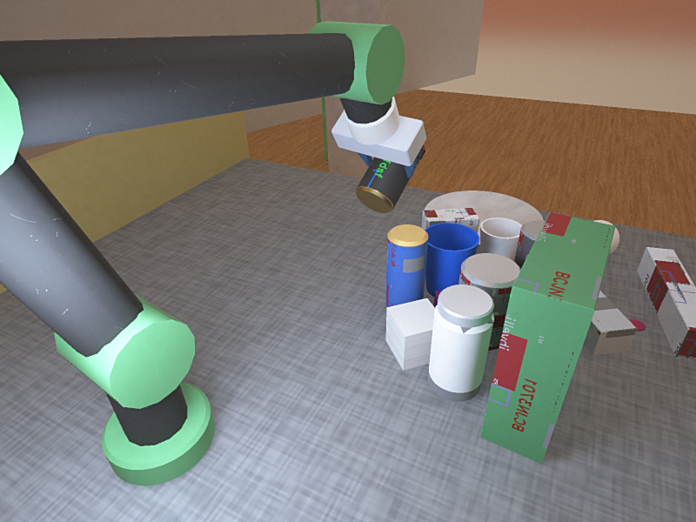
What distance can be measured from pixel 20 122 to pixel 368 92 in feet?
1.122

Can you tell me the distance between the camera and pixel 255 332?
64.8 centimetres

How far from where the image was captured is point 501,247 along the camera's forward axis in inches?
27.68

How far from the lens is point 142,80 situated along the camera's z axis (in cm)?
32.7

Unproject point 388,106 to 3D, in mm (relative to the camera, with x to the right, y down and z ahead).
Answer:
(51, -196, 588)

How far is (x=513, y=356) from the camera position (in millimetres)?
422

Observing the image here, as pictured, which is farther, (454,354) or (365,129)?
(365,129)

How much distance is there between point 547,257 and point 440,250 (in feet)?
0.744

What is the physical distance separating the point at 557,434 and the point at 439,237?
1.042ft

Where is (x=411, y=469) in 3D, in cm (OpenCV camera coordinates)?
(6.5, 21.2, 47.1)

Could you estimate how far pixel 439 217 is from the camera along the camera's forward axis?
72.1 centimetres

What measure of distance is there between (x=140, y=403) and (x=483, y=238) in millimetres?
527

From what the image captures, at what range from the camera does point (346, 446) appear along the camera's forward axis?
0.494m

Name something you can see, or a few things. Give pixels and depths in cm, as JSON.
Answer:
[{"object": "box", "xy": [671, 298], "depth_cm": 61.9}, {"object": "block", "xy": [411, 332], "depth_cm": 55.6}, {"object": "cup", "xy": [447, 260], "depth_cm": 64.7}, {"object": "jar", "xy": [460, 342], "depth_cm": 48.3}]

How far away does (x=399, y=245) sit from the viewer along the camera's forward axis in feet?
1.922

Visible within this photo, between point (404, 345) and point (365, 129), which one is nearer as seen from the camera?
point (404, 345)

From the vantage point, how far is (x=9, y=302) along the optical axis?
28.39 inches

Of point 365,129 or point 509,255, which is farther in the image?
point 509,255
